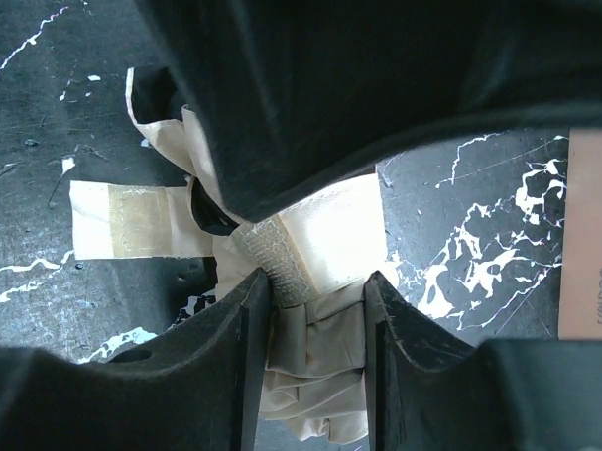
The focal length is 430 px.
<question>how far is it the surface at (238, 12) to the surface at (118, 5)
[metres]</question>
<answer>Around 0.13 m.</answer>
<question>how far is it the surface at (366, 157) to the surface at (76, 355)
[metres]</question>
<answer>Around 0.15 m.</answer>
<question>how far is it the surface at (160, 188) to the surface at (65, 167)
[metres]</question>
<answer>Around 0.03 m.</answer>
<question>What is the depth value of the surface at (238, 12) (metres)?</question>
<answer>Around 0.07 m.</answer>
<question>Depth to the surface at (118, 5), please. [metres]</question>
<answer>Around 0.17 m.</answer>
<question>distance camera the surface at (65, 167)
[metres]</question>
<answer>Around 0.17 m.</answer>
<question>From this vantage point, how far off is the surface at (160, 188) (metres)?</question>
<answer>Around 0.18 m.</answer>
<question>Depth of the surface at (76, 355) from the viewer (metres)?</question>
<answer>Around 0.17 m.</answer>
